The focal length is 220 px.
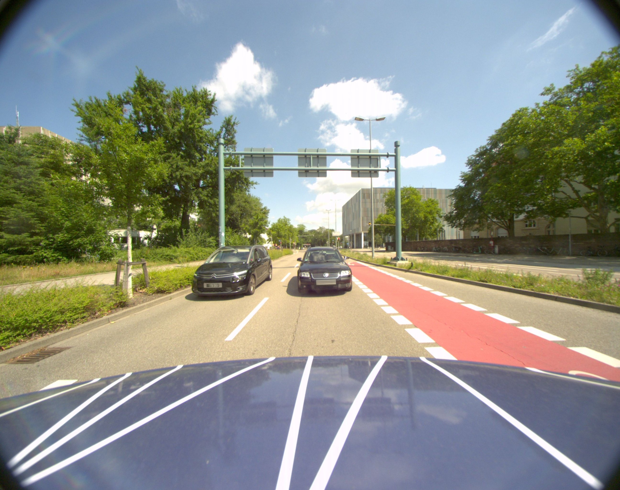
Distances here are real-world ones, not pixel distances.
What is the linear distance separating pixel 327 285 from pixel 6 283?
12120 mm

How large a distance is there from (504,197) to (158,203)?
3070cm

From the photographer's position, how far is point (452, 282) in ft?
26.3

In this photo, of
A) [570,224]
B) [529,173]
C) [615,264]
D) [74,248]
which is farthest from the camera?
[570,224]

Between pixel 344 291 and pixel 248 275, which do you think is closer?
pixel 344 291

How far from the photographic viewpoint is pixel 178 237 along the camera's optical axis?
2307 cm

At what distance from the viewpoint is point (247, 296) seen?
6.68 m

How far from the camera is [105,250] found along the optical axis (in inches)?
521

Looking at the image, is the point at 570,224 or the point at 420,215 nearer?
the point at 570,224

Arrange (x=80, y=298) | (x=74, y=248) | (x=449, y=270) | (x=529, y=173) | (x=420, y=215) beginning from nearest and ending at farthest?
(x=80, y=298) < (x=449, y=270) < (x=74, y=248) < (x=529, y=173) < (x=420, y=215)

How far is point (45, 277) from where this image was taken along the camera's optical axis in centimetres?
954

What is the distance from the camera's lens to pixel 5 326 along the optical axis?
3375 mm

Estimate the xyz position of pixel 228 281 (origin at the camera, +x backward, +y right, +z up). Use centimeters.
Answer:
(-629, -238, -98)

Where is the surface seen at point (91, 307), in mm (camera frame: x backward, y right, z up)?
(-4588, -4630, -1261)

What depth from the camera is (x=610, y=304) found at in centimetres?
444

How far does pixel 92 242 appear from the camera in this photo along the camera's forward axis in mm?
12954

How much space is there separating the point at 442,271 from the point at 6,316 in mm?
12878

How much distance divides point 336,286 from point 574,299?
5450mm

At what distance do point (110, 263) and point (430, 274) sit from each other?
19253 millimetres

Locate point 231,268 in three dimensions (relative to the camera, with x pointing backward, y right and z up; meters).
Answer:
(-6.99, -2.56, -0.66)

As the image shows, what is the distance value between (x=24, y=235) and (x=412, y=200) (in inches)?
2107

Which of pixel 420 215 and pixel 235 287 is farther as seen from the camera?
pixel 420 215

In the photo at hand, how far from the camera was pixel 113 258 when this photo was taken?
1538 centimetres
